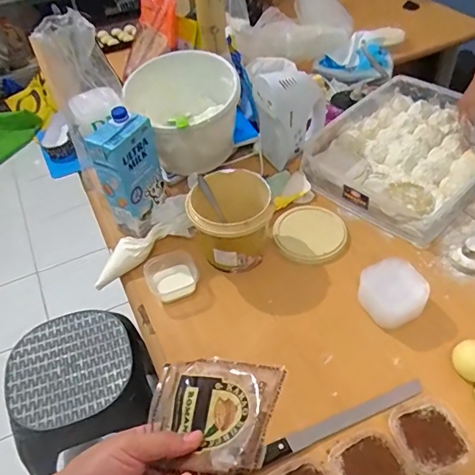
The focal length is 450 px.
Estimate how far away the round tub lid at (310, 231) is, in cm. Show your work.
Edge pixels: (272, 234), (348, 234)
Real span across the view ≈ 13.1 cm
Apparent span = 348 − 272 = 76 px
Distance from the camera = focal length × real span ÷ apparent span = 450 × 13.1 ÷ 76 = 77.6 cm
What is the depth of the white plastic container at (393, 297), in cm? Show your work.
Edge pixels: (357, 293), (429, 293)
Real span across the view ≈ 10.4 cm
Apparent span = 429 − 357 = 72 px
Distance from the camera = focal length × real span ÷ apparent span = 450 × 10.4 ÷ 72 = 65.0 cm
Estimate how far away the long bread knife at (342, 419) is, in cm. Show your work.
Edge pixels: (264, 456), (421, 386)
Real span across the view ≈ 21.2 cm
Apparent span = √((421 − 264)² + (456 − 386)²) = 172 px
Distance from the camera = focal length × real span ÷ apparent span = 450 × 21.2 ÷ 172 = 55.5 cm
